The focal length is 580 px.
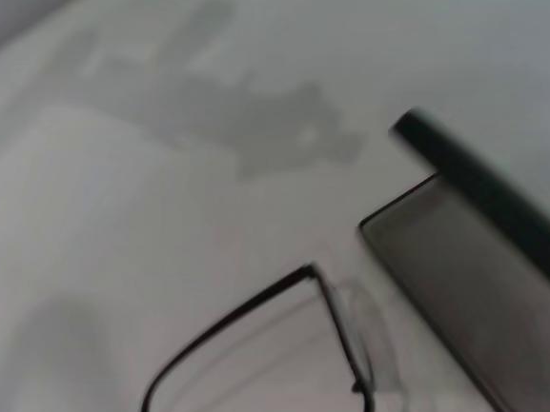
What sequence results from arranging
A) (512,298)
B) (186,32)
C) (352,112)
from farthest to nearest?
(186,32)
(352,112)
(512,298)

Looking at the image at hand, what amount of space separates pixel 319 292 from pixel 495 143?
0.144m

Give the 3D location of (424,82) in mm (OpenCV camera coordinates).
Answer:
(102, -85, 398)

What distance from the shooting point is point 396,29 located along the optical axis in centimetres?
43.2

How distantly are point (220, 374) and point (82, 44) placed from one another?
1.252 ft

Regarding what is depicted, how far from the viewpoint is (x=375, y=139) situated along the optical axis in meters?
0.387

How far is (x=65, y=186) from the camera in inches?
18.30

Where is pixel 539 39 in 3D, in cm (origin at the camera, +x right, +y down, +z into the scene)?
(17.5, -11.0, 38.7)

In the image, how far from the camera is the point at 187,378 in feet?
1.133

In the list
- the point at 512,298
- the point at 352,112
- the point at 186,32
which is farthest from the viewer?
the point at 186,32

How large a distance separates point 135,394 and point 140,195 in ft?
0.490

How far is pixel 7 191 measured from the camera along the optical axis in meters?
0.484

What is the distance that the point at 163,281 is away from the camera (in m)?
0.382

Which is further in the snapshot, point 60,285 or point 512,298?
point 60,285

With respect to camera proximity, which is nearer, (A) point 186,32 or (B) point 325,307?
(B) point 325,307

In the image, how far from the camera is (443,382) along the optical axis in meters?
0.301

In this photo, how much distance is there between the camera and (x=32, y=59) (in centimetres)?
58.7

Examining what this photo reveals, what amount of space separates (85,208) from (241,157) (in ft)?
0.423

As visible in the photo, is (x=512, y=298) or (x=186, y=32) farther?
(x=186, y=32)

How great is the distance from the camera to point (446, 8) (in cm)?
42.5

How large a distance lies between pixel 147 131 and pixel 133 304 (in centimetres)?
15.3

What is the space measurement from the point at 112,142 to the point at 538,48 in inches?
12.69

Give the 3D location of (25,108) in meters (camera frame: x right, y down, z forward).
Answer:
(-0.232, -0.090, 0.541)
